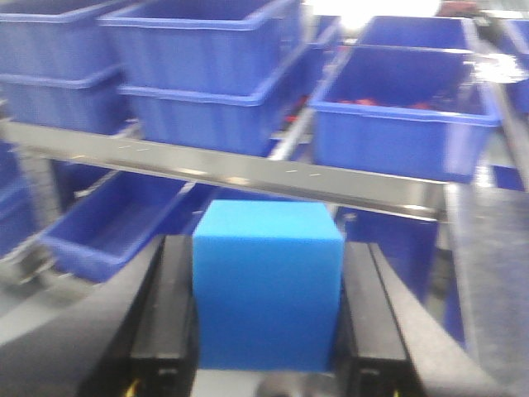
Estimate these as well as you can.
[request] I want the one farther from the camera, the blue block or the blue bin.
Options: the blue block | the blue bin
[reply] the blue bin
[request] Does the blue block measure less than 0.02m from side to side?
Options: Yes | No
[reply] No
